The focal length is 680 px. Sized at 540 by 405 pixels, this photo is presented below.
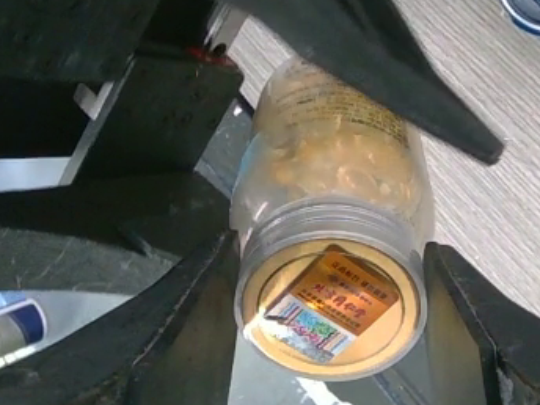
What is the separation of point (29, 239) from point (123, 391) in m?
0.10

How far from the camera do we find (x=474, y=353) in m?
0.08

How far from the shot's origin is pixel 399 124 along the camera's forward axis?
0.17 m

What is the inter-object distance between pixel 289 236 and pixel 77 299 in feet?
2.07

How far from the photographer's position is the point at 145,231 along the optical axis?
0.18 meters

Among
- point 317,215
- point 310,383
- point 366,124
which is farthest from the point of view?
point 310,383

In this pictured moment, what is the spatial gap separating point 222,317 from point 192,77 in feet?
0.29

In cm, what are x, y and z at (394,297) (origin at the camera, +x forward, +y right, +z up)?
(13.5, 2.5, -1.9)

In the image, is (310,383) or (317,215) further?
(310,383)

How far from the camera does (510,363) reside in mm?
77

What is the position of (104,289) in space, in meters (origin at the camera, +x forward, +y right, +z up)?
(0.180, -0.042, -0.022)

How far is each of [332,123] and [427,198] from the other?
0.03 m

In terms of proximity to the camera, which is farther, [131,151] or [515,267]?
[515,267]

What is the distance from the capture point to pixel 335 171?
0.15m

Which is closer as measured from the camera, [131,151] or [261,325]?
[261,325]

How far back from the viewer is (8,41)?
14.6cm

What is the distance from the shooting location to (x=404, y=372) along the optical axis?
458 millimetres

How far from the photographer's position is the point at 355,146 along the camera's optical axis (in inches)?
6.01

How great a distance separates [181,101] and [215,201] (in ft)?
0.11

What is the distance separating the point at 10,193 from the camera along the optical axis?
17.1 cm

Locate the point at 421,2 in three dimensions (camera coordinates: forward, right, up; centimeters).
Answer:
(38.6, 8.9, 11.7)

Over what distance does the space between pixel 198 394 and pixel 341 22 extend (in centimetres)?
8.4

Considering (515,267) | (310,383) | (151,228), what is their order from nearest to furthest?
(151,228) < (515,267) < (310,383)
